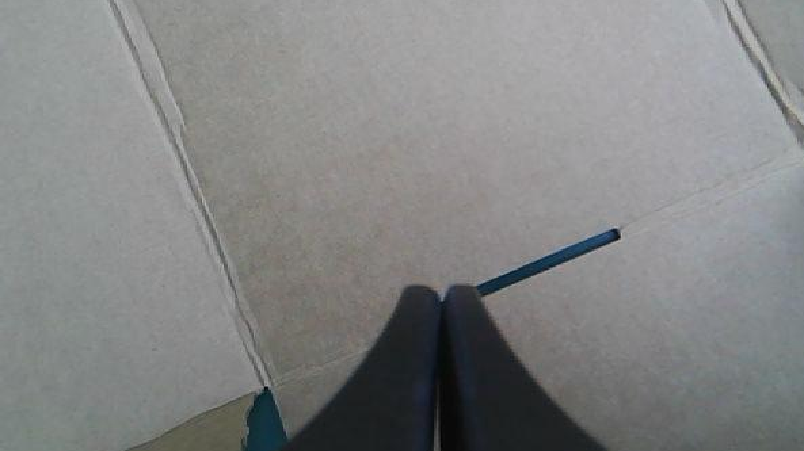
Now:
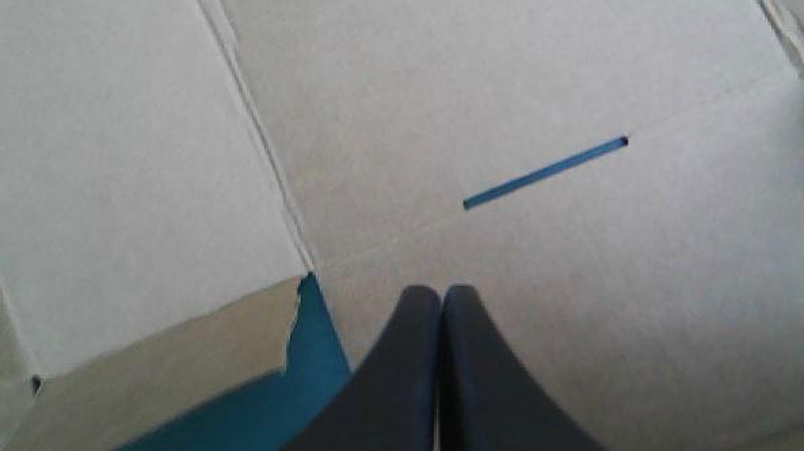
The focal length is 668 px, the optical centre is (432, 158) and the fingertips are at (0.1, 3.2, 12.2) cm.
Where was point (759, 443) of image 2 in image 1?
out of view
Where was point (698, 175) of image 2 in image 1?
[699, 275]
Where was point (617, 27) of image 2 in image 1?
[604, 104]
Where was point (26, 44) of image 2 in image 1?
out of view
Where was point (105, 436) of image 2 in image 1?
out of view
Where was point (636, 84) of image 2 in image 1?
[627, 169]
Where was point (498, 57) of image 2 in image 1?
[473, 137]
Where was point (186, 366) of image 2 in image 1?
out of view
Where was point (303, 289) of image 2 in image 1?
[257, 408]
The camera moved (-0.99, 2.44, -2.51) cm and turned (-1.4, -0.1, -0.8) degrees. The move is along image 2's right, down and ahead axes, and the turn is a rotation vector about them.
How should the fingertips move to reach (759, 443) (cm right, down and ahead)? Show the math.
Same point in image 1: out of view, so can't triangulate
Estimated depth ≈ 21.9 cm
Right of the camera = (x − centre x) × depth / focal length = (759 − 432) × 21.9 / 668 = 10.7 cm
Down from the camera = (y − centre y) × depth / focal length = (443 − 158) × 21.9 / 668 = 9.3 cm
Offset = (right, down, depth) − fingertips = (10.7, 9.3, 21.9) − (0.1, 3.2, 12.2) = (10.6, 6.1, 9.7) cm
Between the fingers? no
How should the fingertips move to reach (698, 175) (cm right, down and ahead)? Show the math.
Same point in image 1: (699, 275)
Lens distortion: small
Without the rotation = (699, 275) rotated by (1.4, 0.1, 0.8) degrees = (698, 262)
Shift in y = 262 − 175 = 87 px
Pixels from centre = 262 − 158 = 104 px
Depth = (focal length × move down − pixels from centre × move ahead) / shift = (668 × 2.44 − 104 × (-2.51)) / 87 = (1629.92 − (-261.04)) / 87 = 1890.96 / 87 = 21.7 cm
Right of the camera = (x − centre x) × depth / focal length = (698 − 432) × 21.7 / 668 = 8.6 cm
Down from the camera = (y − centre y) × depth / focal length = (175 − 158) × 21.7 / 668 = 0.6 cm
Offset = (right, down, depth) − fingertips = (8.6, 0.6, 21.7) − (0.1, 3.2, 12.2) = (8.5, -2.6, 9.5) cm
Between the fingers? no
